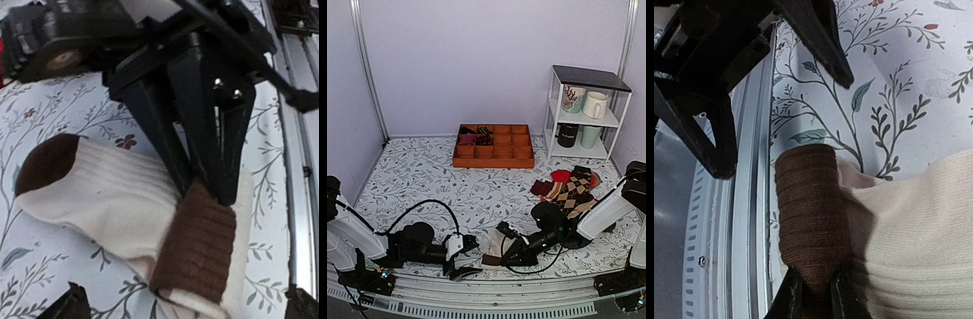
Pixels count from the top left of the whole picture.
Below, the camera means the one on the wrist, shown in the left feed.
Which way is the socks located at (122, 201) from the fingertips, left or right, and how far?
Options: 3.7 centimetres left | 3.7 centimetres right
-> 3.7 centimetres left
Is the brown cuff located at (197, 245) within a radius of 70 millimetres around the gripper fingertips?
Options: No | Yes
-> Yes
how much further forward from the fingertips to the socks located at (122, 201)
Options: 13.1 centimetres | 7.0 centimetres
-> 7.0 centimetres
